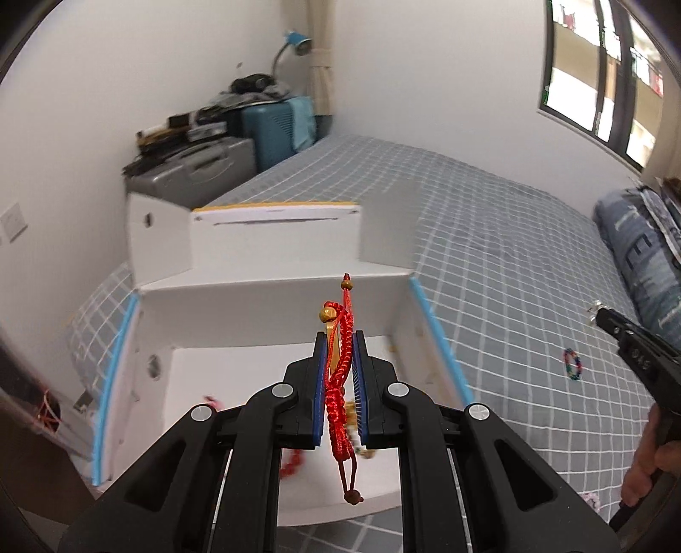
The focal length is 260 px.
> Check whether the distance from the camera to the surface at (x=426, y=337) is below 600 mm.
yep
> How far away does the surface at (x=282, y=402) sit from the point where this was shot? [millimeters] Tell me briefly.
The depth of the surface at (x=282, y=402) is 68 mm.
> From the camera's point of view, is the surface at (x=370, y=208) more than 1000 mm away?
nope
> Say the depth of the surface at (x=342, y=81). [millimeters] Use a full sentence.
Seen from the camera, the surface at (x=342, y=81) lies at a depth of 1001 mm.
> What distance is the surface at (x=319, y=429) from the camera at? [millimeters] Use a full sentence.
The distance between the camera and the surface at (x=319, y=429) comes out to 63 mm.
